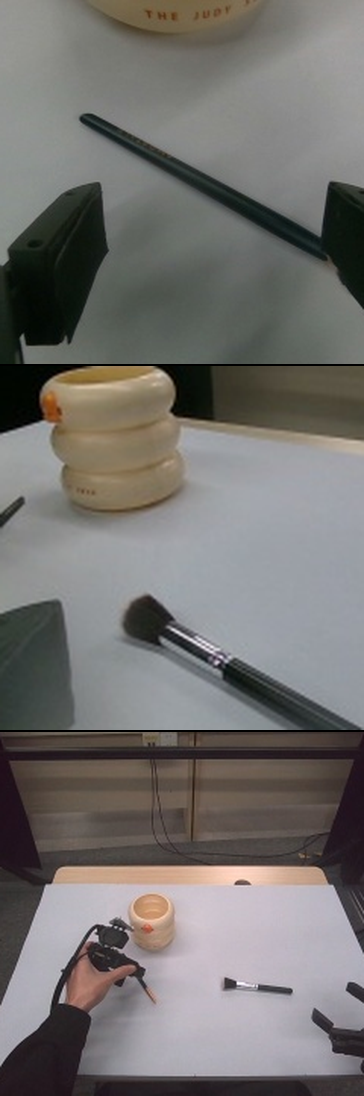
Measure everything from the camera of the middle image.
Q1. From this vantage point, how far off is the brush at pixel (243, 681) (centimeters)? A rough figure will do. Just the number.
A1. 24

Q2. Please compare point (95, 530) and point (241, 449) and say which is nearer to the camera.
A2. point (95, 530)

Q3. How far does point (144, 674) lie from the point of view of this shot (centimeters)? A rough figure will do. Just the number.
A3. 27

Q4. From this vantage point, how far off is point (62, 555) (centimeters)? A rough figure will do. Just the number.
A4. 40

